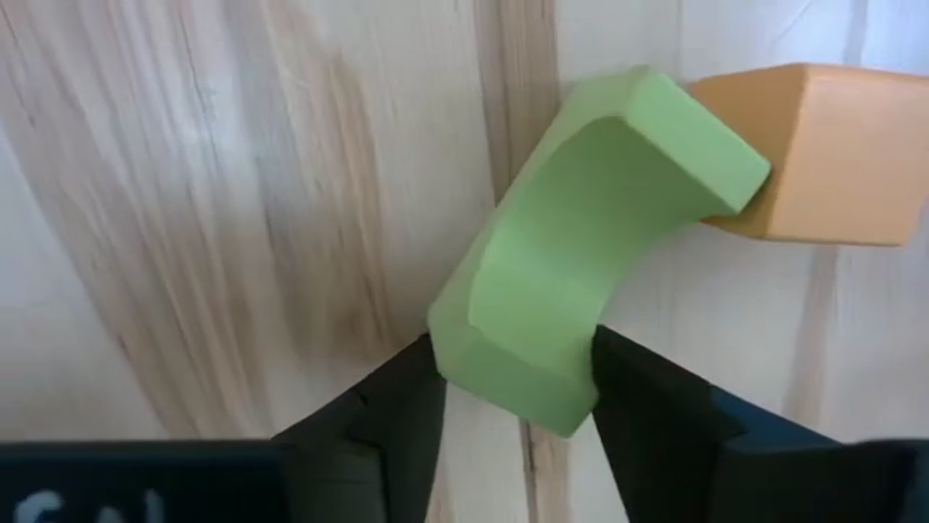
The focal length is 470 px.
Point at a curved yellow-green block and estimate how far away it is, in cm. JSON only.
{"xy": [582, 276], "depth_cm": 9.0}
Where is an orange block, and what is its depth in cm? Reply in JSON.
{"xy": [820, 153], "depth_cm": 7.7}
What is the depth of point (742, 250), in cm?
11.5
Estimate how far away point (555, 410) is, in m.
0.09
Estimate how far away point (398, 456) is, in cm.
6.6
